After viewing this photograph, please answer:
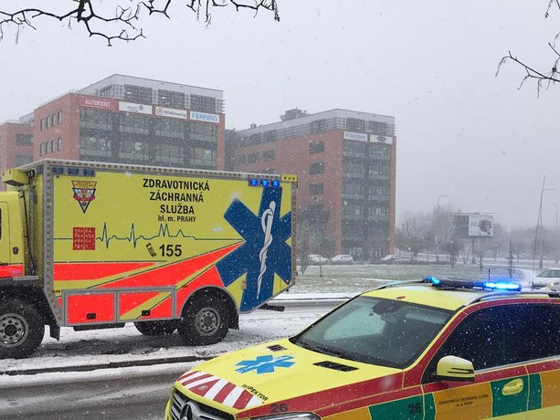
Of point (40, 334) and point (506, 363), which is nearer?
point (506, 363)

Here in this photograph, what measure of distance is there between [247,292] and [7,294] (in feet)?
14.2

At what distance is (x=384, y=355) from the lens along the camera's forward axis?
5.14 meters

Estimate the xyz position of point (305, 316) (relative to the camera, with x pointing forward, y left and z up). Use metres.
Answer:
(18.72, -0.71, -2.95)

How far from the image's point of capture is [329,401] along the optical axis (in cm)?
441

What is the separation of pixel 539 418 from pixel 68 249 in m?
8.49

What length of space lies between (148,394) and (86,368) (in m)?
2.12

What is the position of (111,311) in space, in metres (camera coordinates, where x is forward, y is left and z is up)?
(11.87, 2.93, -1.78)

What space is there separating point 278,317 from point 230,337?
444 centimetres

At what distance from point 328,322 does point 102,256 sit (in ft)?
21.9

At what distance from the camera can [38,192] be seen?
11648mm

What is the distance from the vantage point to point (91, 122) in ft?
248

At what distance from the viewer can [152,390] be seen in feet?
30.2

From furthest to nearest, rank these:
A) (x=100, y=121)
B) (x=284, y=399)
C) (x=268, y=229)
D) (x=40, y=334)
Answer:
(x=100, y=121), (x=268, y=229), (x=40, y=334), (x=284, y=399)

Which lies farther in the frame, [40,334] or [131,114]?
[131,114]

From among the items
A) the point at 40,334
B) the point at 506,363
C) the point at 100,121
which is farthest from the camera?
the point at 100,121

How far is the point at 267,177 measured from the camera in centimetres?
1381

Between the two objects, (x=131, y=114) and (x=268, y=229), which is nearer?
(x=268, y=229)

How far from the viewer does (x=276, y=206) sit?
13790 millimetres

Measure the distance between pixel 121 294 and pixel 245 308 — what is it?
252cm

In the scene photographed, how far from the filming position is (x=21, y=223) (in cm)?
1153

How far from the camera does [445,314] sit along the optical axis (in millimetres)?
5334

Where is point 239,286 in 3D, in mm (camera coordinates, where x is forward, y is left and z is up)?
(13188, 778, -1484)
